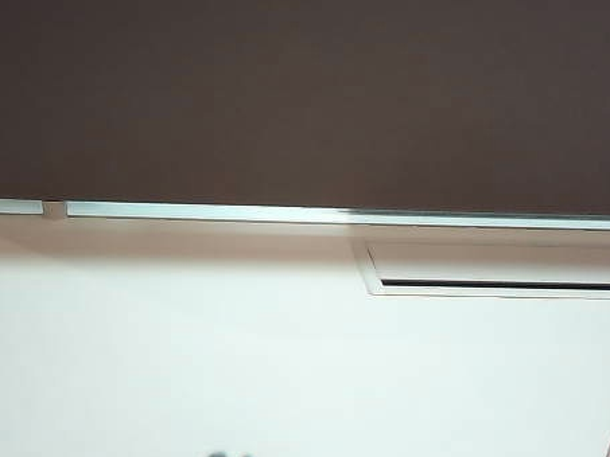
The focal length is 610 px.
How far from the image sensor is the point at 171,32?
52.5 centimetres

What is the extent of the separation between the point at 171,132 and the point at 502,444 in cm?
38.4

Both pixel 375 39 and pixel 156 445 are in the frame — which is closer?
pixel 156 445

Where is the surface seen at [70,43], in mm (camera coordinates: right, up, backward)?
(-201, 159, -524)

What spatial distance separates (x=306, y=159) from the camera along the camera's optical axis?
1.937ft

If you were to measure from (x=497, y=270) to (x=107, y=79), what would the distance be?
0.394 meters

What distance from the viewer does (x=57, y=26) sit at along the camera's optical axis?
0.516m

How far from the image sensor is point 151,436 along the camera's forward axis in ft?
1.126

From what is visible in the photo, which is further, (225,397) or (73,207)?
(73,207)

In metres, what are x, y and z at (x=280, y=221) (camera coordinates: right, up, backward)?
(-0.026, 0.008, -0.644)

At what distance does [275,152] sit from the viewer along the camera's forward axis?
0.585m

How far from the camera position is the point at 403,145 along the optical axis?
0.591 meters

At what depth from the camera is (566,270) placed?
1.907 feet

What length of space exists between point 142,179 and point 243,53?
15.7 cm

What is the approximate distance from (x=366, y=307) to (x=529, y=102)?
0.256m

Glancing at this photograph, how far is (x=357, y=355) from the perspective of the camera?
1.411ft

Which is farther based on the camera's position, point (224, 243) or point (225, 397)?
point (224, 243)

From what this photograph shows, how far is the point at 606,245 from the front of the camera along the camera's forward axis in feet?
2.111

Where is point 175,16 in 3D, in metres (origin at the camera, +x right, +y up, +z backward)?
(-0.109, 0.179, -0.519)

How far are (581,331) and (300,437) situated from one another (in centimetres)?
25.6

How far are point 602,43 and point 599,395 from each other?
1.049 ft
